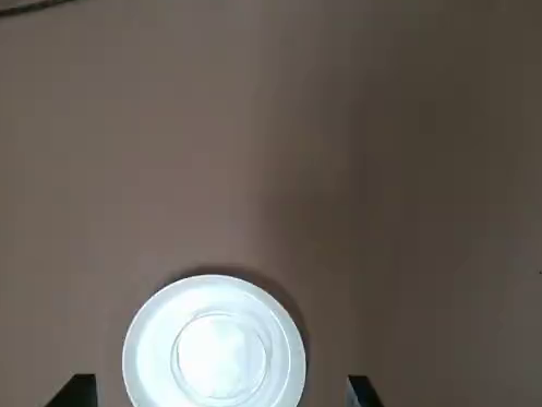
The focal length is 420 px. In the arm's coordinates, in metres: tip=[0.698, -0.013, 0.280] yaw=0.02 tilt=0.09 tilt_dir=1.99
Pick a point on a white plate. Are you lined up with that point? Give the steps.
White plate: pixel (214, 350)
Spot straight below the gripper: (252, 285)
Error right in the image ≈ -0.039 m
Error up in the image ≈ -0.070 m
Image right, in the arm's axes = (cos(yaw), sin(yaw)) = (cos(0.02), sin(0.02)) = (1.000, 0.020)
Image up, in the arm's axes = (-sin(yaw), cos(yaw)) = (-0.020, 1.000)
Move = error right · image right + error up · image up = -0.039 · (1.000, 0.020) + (-0.070) · (-0.020, 1.000) = (-0.038, -0.071) m
Target = tip + move = (0.698, -0.013) + (-0.038, -0.071) = (0.660, -0.084) m
Length of the move = √((-0.038)² + (-0.071)²) = 0.081 m
Lined up (within 0.02 m)? 0.081 ≥ 0.02, so no
